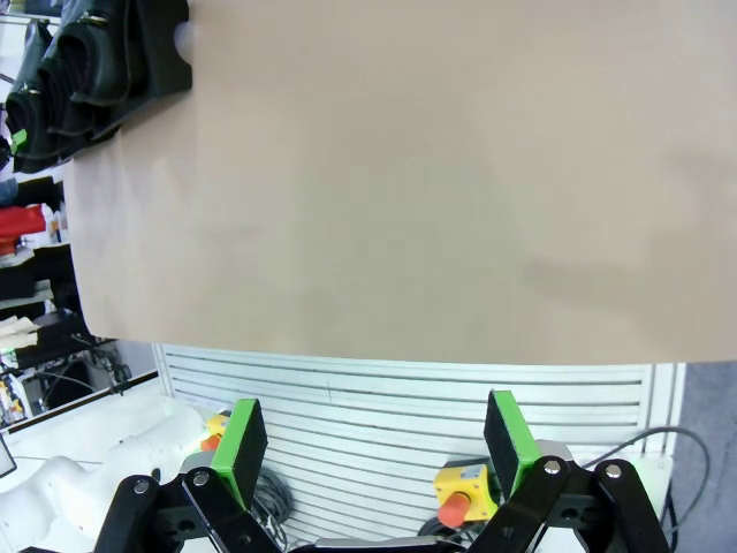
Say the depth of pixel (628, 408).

In camera coordinates, pixel (628, 408) has a depth of 45.0 cm.

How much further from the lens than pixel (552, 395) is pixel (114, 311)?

Taking pixel (552, 395) as the reference, pixel (114, 311) is farther away by 22.9 cm.

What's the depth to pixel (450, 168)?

The camera's distance to pixel (450, 168) comes out to 37.2 cm.

